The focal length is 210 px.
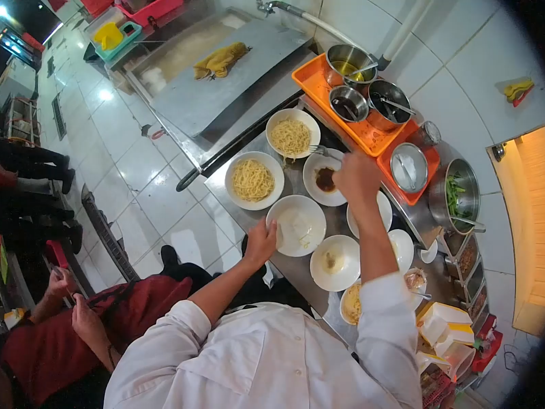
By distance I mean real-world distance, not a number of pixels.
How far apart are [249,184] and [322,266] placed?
0.316 m

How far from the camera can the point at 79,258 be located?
1.259m

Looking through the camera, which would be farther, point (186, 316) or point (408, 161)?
point (408, 161)

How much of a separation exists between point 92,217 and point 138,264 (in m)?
0.655

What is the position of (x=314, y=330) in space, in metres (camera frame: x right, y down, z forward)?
(0.091, 0.250, 0.362)

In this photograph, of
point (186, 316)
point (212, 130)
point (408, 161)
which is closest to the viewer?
point (186, 316)

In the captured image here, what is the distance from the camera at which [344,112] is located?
533 millimetres

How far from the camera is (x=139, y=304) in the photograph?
0.519 meters

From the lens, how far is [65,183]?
1.378m

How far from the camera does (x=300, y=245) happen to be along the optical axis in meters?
0.563

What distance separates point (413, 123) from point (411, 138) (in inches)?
1.90

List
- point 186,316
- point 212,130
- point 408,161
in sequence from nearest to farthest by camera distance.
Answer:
point 186,316
point 408,161
point 212,130

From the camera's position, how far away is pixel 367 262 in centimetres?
37.2

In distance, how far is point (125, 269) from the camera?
1327 mm

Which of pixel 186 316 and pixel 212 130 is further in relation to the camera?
pixel 212 130

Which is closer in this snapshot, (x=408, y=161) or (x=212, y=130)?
(x=408, y=161)

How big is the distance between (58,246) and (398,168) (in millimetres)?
2466

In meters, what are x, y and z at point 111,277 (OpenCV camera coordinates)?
(-1.297, 0.610, 1.270)

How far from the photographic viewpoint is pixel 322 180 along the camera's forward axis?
610 mm

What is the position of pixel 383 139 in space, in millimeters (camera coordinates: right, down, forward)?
(323, -184, 520)

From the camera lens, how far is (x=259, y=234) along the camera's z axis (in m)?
0.507

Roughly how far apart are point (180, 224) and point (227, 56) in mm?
1207

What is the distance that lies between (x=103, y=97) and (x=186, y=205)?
1.711m
